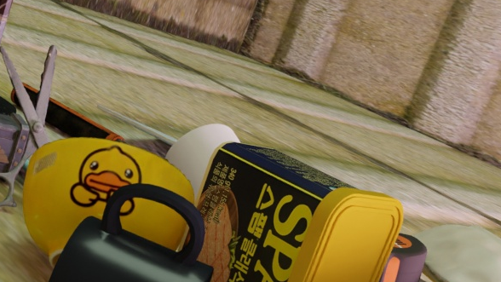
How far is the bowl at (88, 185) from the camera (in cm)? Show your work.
Opposite edges: (23, 199), (195, 199)
Actual size ≈ 11.6 cm
Apparent size = 195 − 23 = 172 px
Focal length ≈ 780 px
Depth = focal length × actual size ÷ apparent size = 780 × 11.6 ÷ 172 = 52.6 cm
